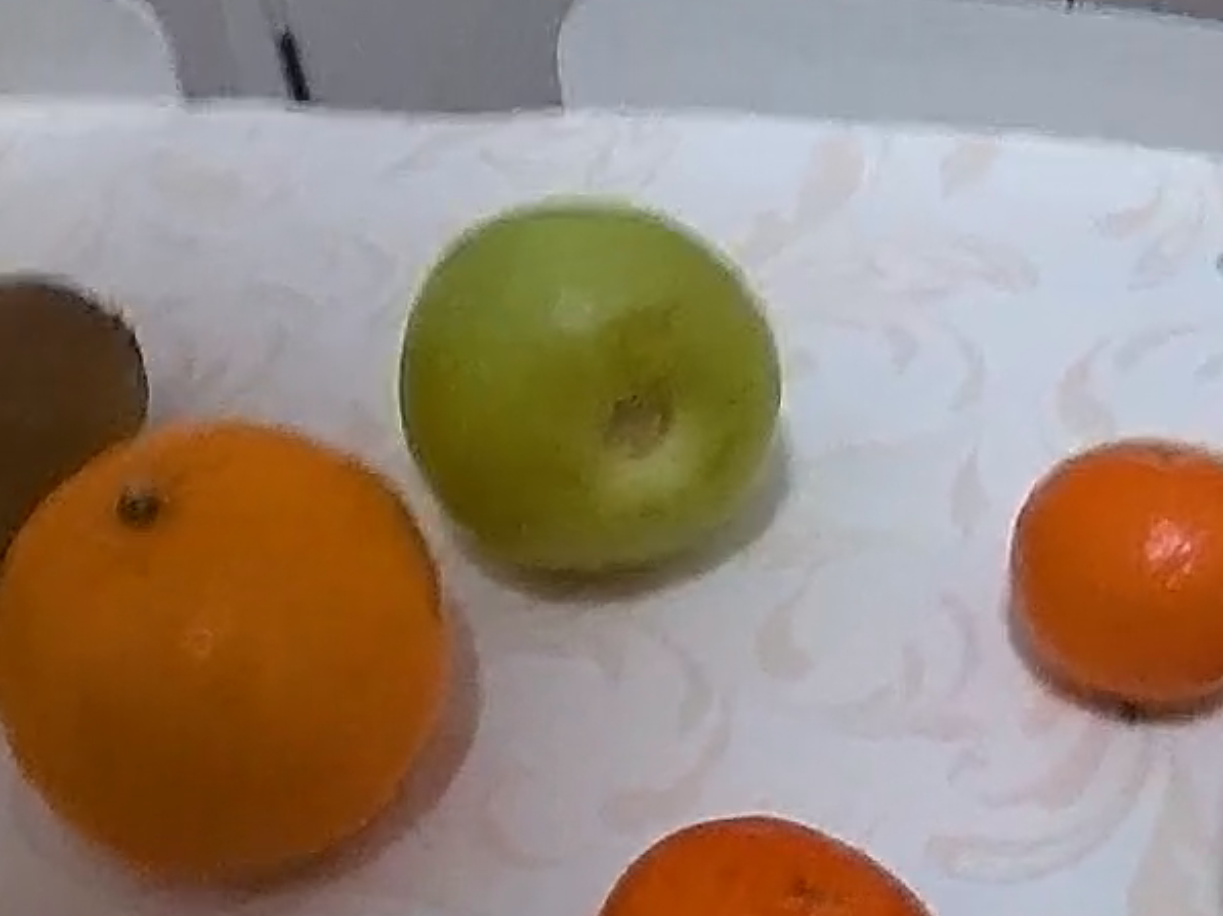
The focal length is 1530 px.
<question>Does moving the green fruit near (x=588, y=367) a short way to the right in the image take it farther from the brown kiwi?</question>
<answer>Yes</answer>
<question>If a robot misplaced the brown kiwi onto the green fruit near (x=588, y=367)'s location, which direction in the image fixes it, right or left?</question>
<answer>Left</answer>
